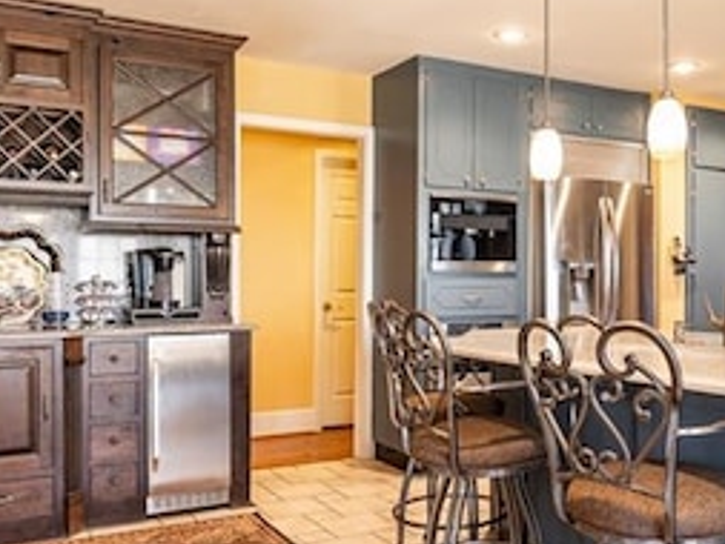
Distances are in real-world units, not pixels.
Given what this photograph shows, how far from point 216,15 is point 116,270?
1.49 m

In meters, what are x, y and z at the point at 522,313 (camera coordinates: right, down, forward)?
(1.04, 0.26, 5.00)

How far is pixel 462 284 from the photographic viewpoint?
482 cm

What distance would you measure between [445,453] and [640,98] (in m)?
3.78

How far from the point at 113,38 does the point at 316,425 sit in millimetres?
3306

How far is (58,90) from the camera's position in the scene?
423 centimetres

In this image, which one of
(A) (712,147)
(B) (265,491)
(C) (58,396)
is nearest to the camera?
(C) (58,396)

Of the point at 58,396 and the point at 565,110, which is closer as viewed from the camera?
the point at 58,396

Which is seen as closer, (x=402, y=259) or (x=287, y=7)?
(x=287, y=7)

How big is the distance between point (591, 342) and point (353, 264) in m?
3.72

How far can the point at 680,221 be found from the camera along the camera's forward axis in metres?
5.63

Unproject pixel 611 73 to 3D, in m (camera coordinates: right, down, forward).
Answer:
(1.63, -1.29, 5.00)

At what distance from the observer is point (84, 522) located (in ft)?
13.3

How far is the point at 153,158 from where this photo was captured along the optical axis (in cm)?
444

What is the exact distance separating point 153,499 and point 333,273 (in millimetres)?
2699

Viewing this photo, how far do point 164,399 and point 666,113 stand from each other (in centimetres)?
275

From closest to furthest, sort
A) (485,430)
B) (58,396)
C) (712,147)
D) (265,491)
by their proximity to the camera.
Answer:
(485,430), (58,396), (265,491), (712,147)

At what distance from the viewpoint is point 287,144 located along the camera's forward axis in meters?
6.28

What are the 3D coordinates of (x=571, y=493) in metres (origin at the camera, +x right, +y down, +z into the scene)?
(0.54, 0.57, 1.99)

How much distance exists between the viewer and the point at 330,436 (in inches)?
246

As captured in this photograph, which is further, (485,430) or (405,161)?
(405,161)

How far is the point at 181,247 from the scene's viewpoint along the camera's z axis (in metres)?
4.76

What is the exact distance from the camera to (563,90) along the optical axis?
5171mm
